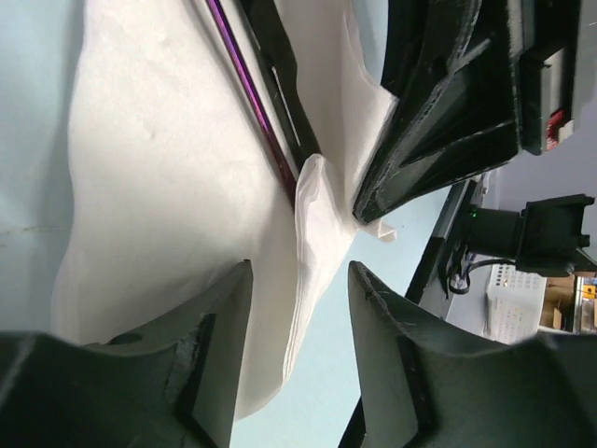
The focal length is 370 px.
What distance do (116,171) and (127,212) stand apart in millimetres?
12

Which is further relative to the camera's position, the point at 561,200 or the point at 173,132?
the point at 561,200

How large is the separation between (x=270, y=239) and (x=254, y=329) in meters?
0.04

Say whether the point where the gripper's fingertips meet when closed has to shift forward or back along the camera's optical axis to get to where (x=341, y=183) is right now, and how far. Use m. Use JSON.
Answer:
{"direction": "forward", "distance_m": 0.034}

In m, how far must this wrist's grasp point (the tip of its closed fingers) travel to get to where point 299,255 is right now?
0.02

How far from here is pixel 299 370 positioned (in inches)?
8.11

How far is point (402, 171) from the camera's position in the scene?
0.17m

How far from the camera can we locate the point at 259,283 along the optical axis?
0.537 feet

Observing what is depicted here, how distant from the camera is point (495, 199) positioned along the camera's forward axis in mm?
735

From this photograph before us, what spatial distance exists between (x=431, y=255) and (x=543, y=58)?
0.29 metres

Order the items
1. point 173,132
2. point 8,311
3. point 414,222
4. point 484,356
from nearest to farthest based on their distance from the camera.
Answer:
point 484,356 < point 8,311 < point 173,132 < point 414,222

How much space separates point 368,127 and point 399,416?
0.390 feet

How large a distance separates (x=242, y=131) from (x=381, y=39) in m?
0.14

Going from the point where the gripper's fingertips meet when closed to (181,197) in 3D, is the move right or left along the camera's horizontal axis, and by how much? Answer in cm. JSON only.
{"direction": "left", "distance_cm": 3.9}

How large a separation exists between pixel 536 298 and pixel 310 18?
2.550ft

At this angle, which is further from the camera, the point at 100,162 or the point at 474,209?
the point at 474,209

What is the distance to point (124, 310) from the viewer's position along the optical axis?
0.367 feet

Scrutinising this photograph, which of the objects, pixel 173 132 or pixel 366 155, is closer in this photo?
pixel 173 132

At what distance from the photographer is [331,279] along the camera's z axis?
0.662 ft

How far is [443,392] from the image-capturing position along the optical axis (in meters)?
0.05

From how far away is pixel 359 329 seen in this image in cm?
11.6

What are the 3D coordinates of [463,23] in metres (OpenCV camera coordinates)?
(0.053, -0.067, 0.119)

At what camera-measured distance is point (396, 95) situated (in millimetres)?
154

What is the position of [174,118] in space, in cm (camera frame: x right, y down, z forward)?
(-4.1, -3.5, 11.6)

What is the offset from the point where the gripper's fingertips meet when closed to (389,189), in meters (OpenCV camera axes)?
(0.044, -0.035, 0.026)

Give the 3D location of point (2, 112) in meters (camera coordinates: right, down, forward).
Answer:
(-0.068, -0.026, 0.082)

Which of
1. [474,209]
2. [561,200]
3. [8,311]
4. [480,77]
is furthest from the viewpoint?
[474,209]
